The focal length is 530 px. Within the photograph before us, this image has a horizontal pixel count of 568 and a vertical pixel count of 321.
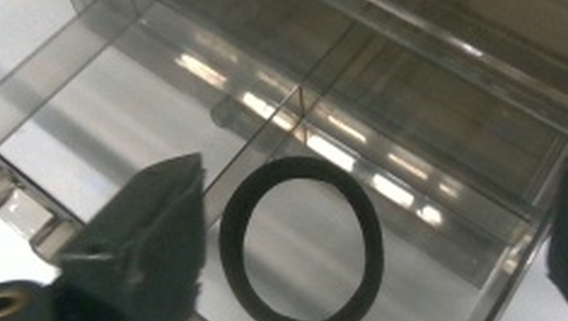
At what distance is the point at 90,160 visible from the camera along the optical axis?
242 mm

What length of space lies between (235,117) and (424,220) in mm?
99

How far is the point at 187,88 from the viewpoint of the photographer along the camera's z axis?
0.258m

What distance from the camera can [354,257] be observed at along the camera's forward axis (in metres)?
0.214

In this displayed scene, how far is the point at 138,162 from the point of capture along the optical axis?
0.240 meters

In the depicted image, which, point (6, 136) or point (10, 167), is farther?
point (6, 136)

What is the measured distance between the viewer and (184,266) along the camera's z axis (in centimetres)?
8.5

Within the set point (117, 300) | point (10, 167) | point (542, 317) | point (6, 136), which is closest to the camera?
point (117, 300)

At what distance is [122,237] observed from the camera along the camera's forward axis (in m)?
0.070

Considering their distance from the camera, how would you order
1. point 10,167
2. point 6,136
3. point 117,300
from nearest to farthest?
point 117,300 < point 10,167 < point 6,136

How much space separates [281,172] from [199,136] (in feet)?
0.347

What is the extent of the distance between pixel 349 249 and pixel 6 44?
0.203 meters

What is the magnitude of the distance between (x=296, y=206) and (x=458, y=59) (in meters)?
0.113

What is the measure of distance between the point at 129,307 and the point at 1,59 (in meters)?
0.250

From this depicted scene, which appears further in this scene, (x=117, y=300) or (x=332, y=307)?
(x=332, y=307)

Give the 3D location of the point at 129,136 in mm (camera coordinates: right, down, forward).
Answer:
(-70, -11, 247)

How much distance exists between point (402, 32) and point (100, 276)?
0.328ft

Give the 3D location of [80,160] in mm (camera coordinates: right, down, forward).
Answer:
(-90, 0, 242)

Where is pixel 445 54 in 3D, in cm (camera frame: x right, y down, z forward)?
(4.1, -2.7, 13.1)

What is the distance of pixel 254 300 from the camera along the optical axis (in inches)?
5.75

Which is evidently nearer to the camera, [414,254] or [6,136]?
[414,254]

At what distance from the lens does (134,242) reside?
69 mm

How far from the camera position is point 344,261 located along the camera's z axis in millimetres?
213
